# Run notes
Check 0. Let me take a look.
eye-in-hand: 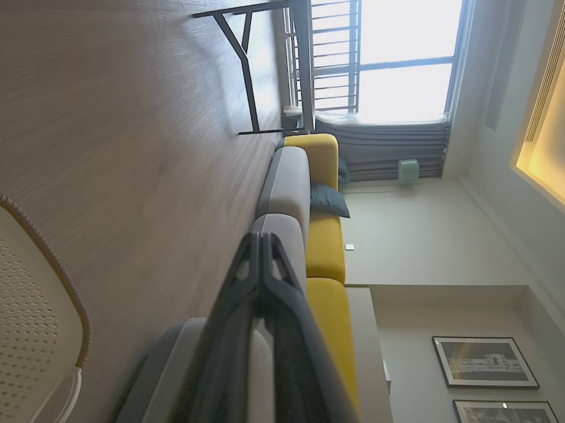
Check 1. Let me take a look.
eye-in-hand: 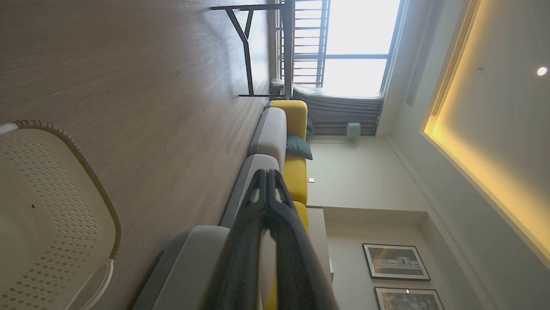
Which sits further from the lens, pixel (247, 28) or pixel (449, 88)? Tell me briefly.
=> Pixel (449, 88) sits farther back.
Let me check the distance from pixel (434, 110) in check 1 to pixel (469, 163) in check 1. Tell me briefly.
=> 0.82 meters or so.
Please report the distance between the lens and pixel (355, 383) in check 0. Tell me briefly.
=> It's 1.63 meters away.
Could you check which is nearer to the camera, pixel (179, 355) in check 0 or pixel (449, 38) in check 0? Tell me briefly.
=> Going with pixel (179, 355) in check 0.
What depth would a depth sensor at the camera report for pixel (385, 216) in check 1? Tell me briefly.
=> That's 2.53 meters.
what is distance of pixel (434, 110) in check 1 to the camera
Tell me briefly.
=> Its depth is about 2.69 meters.
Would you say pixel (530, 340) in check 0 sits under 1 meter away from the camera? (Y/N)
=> N.
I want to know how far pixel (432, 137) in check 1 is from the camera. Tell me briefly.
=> Pixel (432, 137) in check 1 sits about 2.72 meters away.
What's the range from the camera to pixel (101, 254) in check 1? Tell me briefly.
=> It's roughly 0.39 meters from the lens.
